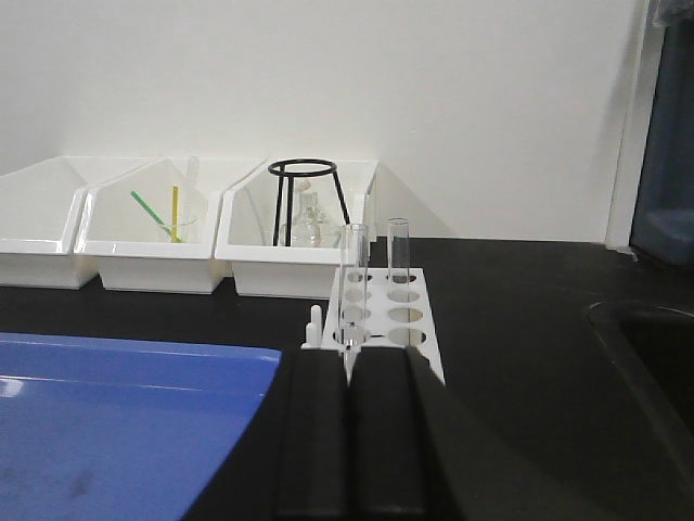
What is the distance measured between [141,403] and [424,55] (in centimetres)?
52.5

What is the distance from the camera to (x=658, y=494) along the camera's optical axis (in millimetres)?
333

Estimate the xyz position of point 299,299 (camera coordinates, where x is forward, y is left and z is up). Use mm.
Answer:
(595, 49, -62)

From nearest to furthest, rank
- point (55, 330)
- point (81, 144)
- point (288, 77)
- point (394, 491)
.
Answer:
point (394, 491) → point (55, 330) → point (288, 77) → point (81, 144)

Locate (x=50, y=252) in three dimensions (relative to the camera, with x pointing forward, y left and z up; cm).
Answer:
(59.0, 32.0, -1.0)

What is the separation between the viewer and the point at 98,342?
0.451 metres

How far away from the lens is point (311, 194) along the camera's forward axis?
0.633 meters

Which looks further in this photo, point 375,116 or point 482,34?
point 375,116

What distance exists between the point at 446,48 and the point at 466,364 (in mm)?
415

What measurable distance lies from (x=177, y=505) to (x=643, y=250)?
61.9 cm

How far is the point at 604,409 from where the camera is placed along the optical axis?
16.22 inches

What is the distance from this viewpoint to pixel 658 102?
0.652m

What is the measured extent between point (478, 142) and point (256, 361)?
0.450 m

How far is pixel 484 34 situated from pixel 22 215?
0.639 meters

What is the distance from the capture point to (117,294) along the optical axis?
2.021 feet

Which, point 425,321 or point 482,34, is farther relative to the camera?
point 482,34

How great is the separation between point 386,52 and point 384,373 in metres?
0.655

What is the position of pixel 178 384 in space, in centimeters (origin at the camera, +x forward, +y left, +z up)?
(43.6, 13.4, -11.5)

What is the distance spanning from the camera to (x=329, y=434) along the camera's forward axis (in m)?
0.084

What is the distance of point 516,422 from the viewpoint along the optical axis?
40.0cm

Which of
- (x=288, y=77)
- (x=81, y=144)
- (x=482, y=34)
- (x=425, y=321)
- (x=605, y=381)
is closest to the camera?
(x=425, y=321)

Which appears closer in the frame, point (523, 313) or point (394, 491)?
point (394, 491)

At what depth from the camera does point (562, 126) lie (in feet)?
2.294
